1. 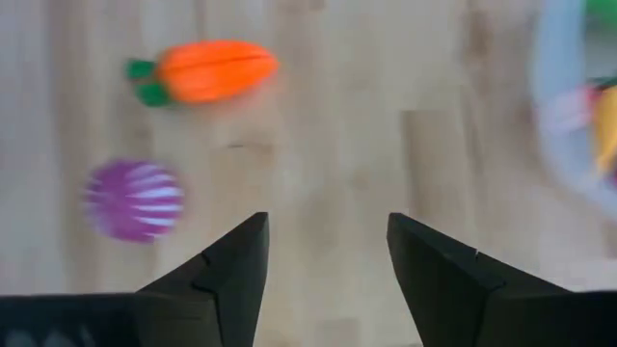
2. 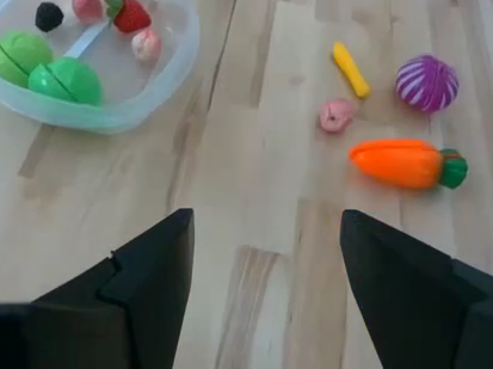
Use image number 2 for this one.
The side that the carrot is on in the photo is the right.
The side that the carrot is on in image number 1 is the left.
